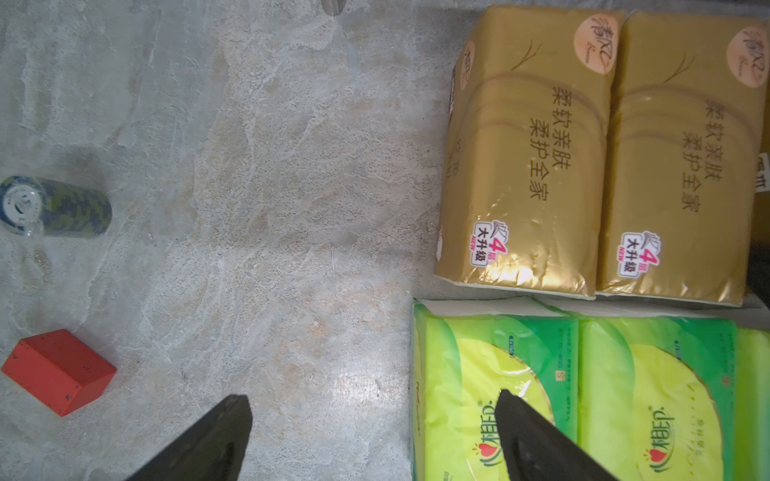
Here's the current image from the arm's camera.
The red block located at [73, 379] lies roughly 9.9 inches from the fingertips.
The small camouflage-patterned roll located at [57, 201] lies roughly 10.0 inches from the fingertips.
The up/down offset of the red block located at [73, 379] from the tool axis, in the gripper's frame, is 3.3 inches down.
